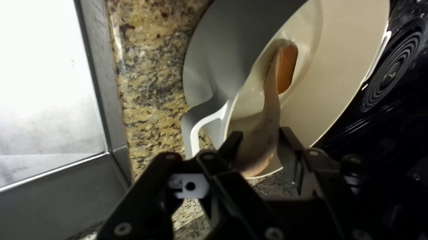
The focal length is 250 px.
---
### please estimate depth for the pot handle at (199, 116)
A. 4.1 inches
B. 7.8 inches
B

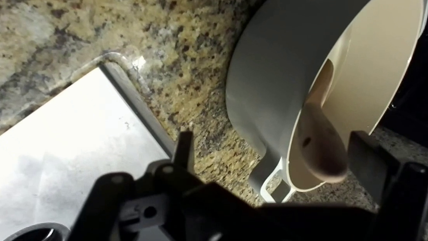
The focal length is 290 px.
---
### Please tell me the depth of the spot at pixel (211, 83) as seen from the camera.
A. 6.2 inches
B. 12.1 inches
B

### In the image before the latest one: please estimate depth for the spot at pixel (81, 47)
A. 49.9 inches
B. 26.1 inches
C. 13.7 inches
C

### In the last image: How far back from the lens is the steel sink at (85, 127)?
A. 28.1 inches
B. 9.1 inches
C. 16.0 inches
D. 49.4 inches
C

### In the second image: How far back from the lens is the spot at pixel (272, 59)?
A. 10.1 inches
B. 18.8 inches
A

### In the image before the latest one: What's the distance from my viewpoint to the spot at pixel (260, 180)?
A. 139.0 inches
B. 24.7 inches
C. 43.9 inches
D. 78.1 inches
B

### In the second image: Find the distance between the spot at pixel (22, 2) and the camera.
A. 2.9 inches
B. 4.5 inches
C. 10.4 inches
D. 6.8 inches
D

